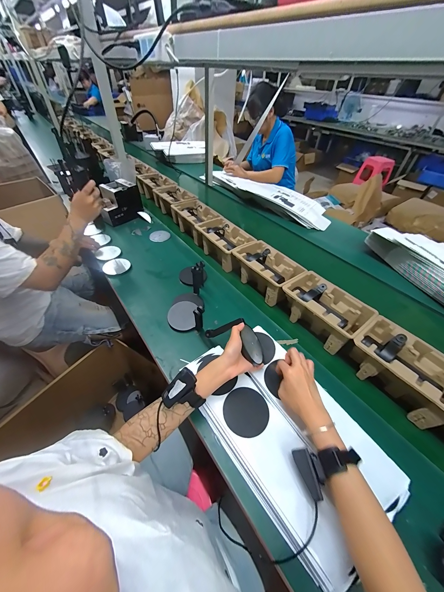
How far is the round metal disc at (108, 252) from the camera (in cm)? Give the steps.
Opposite edges: (95, 257), (120, 249)
Physical span ≈ 10.6 cm
Span in the image = √((120 - 95)² + (257 - 249)²) = 26 px
Focal length ≈ 220 px
Distance = focal length × physical span / span in the image = 220 × 10.6 / 26 = 89.7 cm
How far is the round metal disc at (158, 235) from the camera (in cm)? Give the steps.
Opposite edges: (149, 236), (170, 236)
Physical span ≈ 9.9 cm
Span in the image = 170 - 149 = 21 px
Distance = focal length × physical span / span in the image = 220 × 9.9 / 21 = 103.7 cm
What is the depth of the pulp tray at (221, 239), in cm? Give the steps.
Opposite edges: (205, 254), (243, 230)
Physical span ≈ 18.7 cm
Span in the image = √((243 - 205)² + (254 - 230)²) = 45 px
Distance = focal length × physical span / span in the image = 220 × 18.7 / 45 = 91.4 cm
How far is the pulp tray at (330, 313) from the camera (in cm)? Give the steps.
Opposite edges: (287, 281), (354, 336)
Physical span ≈ 25.9 cm
Span in the image = √((354 - 287)² + (336 - 281)²) = 87 px
Distance = focal length × physical span / span in the image = 220 × 25.9 / 87 = 65.5 cm
